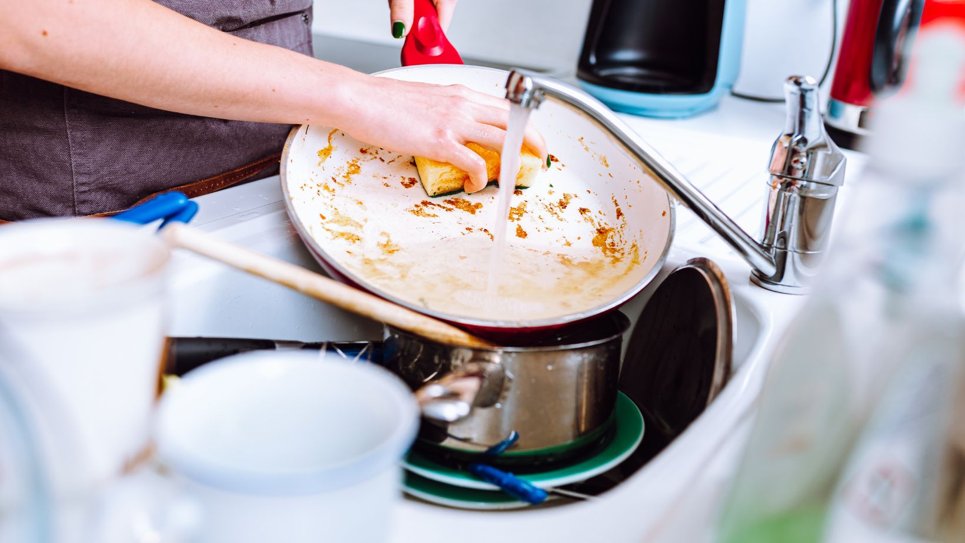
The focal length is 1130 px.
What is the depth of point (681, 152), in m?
1.18
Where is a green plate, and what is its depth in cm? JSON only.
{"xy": [549, 478], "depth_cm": 72.2}
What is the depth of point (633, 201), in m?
0.93
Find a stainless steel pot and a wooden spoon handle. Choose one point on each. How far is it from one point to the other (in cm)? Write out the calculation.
Stainless steel pot: pixel (514, 391), depth ≈ 69.4 cm
Wooden spoon handle: pixel (318, 287), depth ≈ 66.4 cm
Difference across the image ≈ 13.3 cm
Depth difference = 69.4 - 66.4 = 3.0 cm
Total distance = √(difference across the image² + depth difference²) = √(13.3² + 3.0²) = 13.6 cm
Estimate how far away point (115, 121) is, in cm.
90.9
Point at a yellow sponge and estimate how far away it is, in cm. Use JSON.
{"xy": [458, 177], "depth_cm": 94.1}
